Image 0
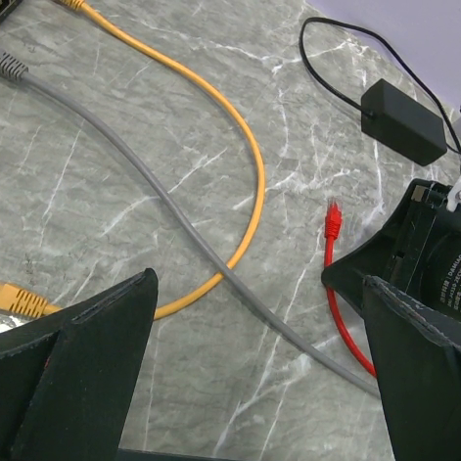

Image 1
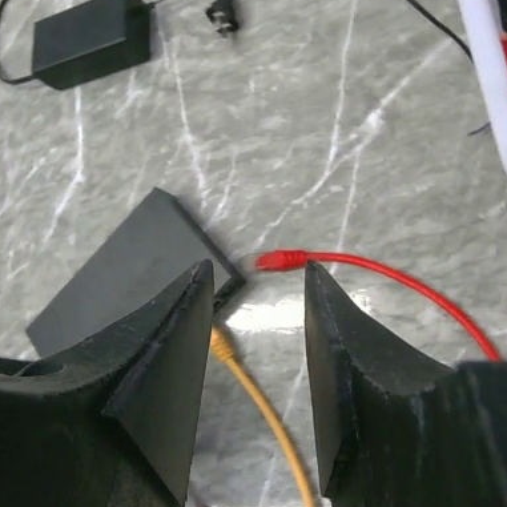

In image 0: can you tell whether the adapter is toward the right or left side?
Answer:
Right
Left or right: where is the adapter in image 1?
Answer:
Left
